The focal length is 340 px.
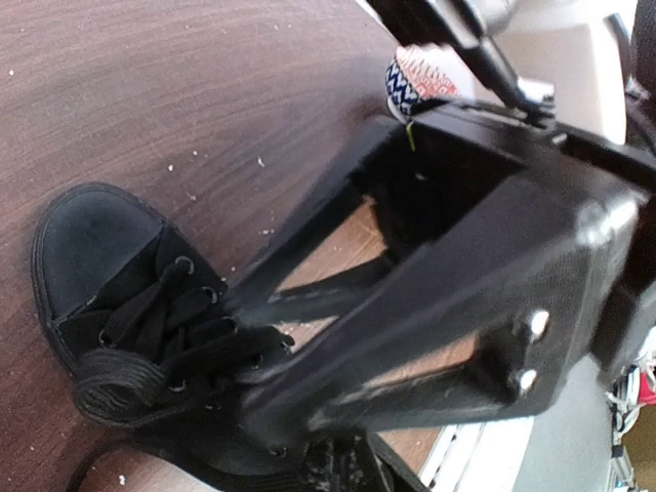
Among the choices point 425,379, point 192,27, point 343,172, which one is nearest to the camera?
point 425,379

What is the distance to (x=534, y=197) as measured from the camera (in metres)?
0.055

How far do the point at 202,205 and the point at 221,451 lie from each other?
145 millimetres

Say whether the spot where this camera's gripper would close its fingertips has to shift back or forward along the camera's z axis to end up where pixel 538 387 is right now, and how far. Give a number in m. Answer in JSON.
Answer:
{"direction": "back", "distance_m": 0.022}

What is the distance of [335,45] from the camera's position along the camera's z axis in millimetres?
367

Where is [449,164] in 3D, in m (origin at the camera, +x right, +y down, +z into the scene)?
(0.032, -0.026, 0.091)

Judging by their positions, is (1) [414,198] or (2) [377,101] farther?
(2) [377,101]

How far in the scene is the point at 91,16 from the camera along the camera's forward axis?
192mm

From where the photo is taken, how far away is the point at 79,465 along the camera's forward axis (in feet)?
0.367

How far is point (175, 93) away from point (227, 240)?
0.403 ft

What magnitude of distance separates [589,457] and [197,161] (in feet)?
2.153

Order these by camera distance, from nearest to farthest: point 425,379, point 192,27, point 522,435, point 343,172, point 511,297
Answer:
point 511,297 → point 425,379 → point 343,172 → point 192,27 → point 522,435

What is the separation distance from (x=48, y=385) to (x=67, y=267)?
6.4cm

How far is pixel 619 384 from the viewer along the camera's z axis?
509 mm

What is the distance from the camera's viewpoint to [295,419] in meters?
0.071

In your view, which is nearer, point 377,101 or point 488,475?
point 488,475

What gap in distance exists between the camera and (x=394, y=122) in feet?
0.341

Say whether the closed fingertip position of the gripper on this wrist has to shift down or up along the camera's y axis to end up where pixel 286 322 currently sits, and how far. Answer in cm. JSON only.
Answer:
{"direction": "up", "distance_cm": 3.0}

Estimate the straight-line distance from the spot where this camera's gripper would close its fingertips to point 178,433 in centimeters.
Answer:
6.0

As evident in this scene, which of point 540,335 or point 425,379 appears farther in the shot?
point 425,379

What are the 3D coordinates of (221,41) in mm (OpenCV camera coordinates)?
(-105, -197, 263)

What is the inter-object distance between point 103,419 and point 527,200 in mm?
135

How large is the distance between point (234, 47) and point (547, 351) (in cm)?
32.8

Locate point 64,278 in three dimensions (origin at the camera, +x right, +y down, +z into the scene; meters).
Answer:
(-0.111, 0.009, 0.111)

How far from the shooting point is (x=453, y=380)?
81 millimetres

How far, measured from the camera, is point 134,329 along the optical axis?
4.64 inches

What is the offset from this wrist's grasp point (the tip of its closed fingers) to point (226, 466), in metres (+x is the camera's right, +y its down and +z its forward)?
(-0.043, 0.028, 0.018)
